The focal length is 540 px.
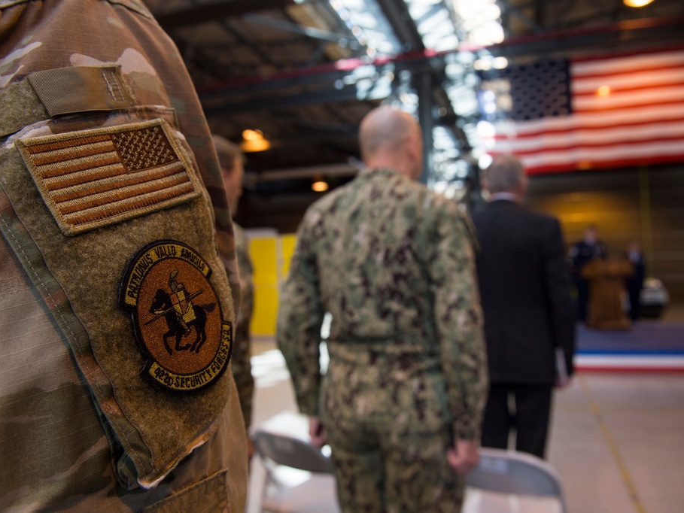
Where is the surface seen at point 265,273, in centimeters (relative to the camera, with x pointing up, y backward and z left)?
(-33, -1076, 151)

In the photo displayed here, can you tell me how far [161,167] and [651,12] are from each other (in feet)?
31.9

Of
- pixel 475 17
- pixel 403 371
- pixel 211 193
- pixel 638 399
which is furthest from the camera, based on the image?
pixel 475 17

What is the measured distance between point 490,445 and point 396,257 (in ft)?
4.96

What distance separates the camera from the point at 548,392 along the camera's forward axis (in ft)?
8.16

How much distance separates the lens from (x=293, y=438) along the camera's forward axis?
1733 mm

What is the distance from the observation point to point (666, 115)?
599cm

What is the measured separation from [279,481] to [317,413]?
1.65 ft

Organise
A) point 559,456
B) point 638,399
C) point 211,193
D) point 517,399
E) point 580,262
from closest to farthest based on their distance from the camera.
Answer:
1. point 211,193
2. point 517,399
3. point 559,456
4. point 638,399
5. point 580,262

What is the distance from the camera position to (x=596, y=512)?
2.94 metres

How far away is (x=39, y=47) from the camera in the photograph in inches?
22.0

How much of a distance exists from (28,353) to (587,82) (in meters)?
6.62

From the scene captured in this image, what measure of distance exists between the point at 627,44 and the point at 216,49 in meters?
6.27

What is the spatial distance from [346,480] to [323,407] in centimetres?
22

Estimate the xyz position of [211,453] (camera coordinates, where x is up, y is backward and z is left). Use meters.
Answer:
(-0.23, -0.63, 0.15)

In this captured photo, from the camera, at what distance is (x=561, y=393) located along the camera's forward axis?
5456mm

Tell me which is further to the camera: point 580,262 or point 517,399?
point 580,262

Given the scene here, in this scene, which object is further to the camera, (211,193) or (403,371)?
(403,371)

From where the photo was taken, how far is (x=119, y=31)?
632 millimetres

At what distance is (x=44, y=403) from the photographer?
509 millimetres

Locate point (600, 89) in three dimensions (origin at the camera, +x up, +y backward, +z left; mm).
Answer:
(1871, -6067, -2898)

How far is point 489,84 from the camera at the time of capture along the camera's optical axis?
28.5ft

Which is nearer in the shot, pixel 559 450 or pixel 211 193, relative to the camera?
pixel 211 193
